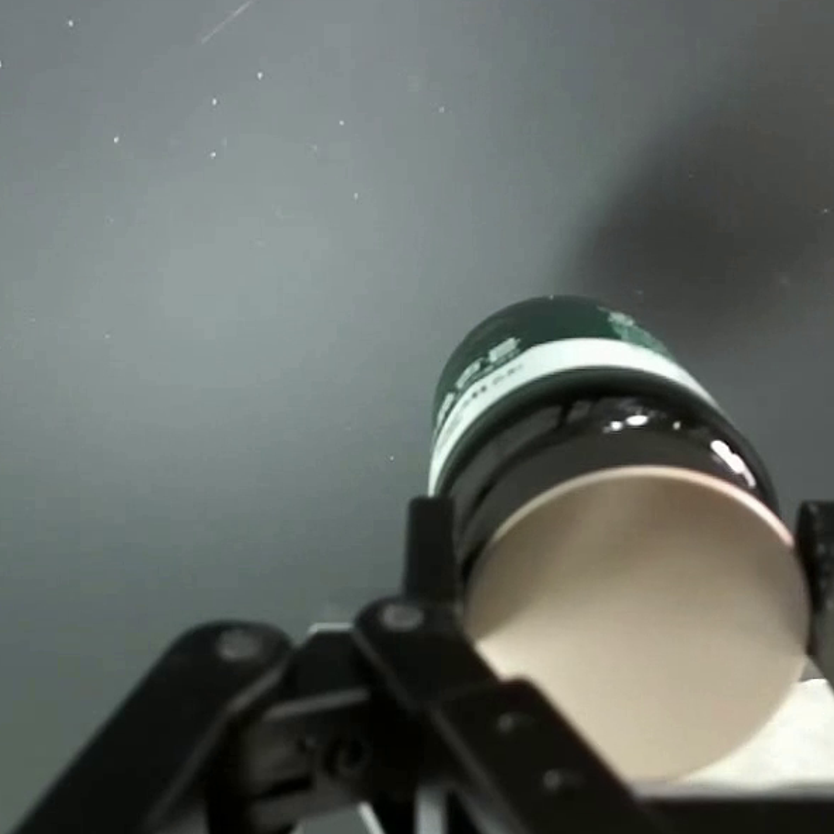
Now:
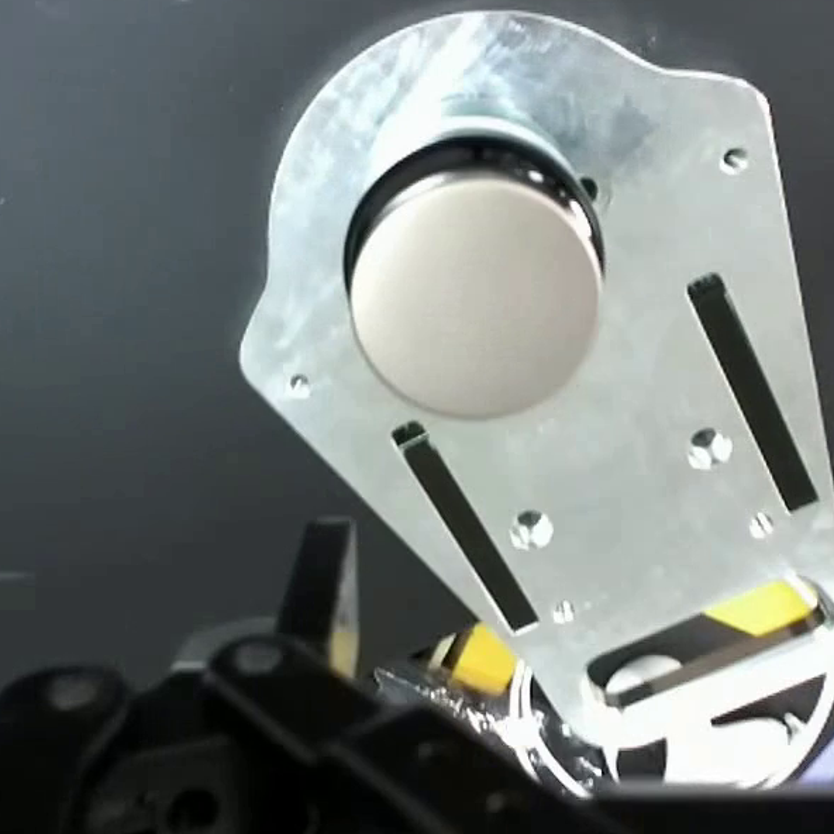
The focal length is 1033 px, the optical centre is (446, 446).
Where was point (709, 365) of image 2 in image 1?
out of view
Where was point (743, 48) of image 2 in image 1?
out of view
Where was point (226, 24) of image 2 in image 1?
hidden
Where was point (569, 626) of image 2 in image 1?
out of view
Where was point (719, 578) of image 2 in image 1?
out of view
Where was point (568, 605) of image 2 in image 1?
out of view
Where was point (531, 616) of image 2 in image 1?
out of view
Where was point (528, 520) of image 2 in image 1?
out of view
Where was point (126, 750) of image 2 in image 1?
on the gripper
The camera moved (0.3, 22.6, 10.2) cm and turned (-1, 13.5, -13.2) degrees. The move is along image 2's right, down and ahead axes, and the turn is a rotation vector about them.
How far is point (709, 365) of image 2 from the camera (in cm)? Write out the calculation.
Same point in image 1: out of view, so can't triangulate
Depth by eye ≈ 34.9 cm
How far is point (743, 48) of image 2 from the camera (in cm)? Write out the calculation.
Same point in image 1: out of view, so can't triangulate
Depth by eye ≈ 32.4 cm
